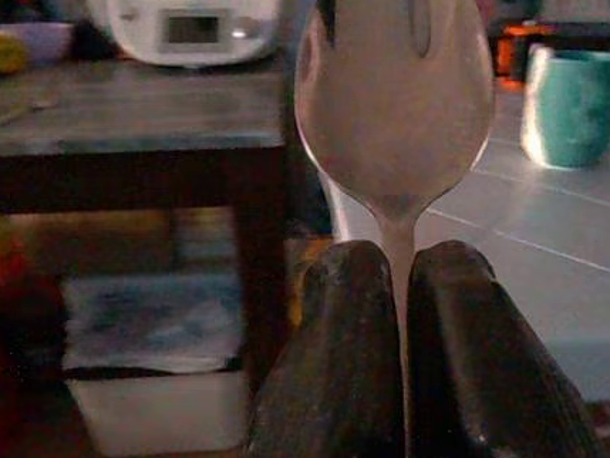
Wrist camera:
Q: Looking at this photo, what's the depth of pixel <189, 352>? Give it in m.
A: 1.032 m
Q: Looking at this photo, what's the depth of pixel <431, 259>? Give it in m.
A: 0.091 m
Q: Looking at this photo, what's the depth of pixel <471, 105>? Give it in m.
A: 0.118 m
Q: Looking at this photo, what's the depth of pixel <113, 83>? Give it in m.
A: 0.924 m
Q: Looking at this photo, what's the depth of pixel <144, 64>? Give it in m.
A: 1.063 m
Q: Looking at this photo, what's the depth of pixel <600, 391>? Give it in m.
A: 0.275 m
